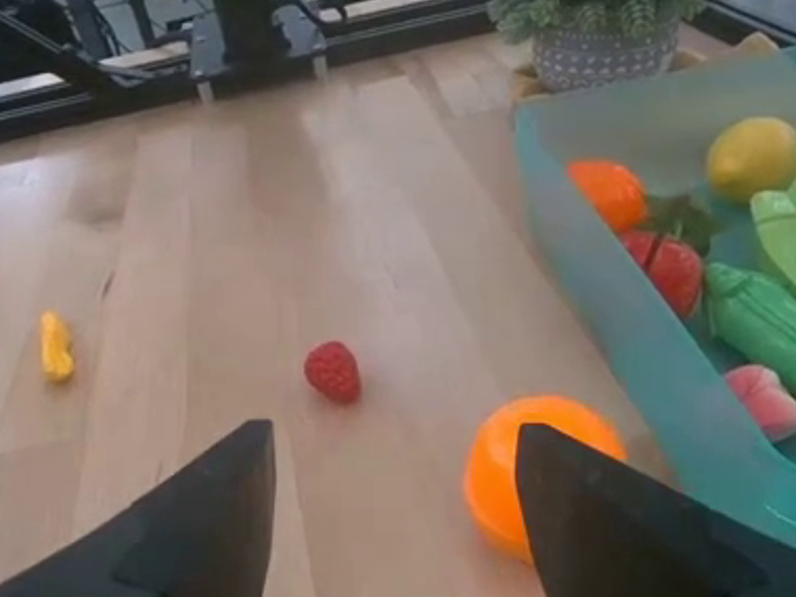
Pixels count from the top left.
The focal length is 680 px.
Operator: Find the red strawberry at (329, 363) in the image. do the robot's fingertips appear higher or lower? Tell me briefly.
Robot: In the image, the robot's fingertips appear lower than the red strawberry at (329, 363).
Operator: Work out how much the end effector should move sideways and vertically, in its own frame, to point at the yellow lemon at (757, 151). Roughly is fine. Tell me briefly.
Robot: Shift 8 in right and 1 in up.
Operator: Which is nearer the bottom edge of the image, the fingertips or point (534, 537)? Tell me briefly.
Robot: Point (534, 537) is closer to the bottom edge than the fingertips.
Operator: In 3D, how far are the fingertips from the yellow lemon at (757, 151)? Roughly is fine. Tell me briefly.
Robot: 13 in, roughly.
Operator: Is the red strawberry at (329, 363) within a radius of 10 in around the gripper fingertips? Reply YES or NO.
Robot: YES
